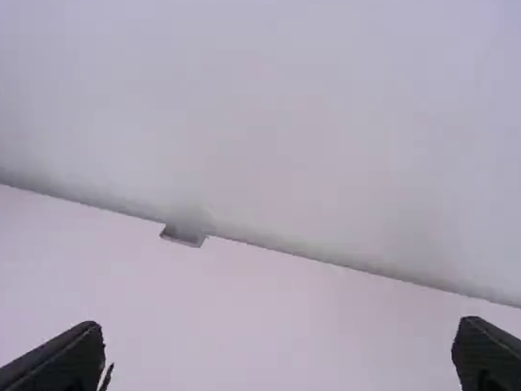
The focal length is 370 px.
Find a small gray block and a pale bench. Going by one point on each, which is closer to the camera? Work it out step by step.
Small gray block: pixel (185, 235), depth ≈ 55.8 cm
Pale bench: pixel (259, 333), depth ≈ 43.6 cm
Depths: 43.6 < 55.8
Answer: pale bench
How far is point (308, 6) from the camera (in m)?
0.37
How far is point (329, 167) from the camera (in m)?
0.47
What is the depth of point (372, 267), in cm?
55.2
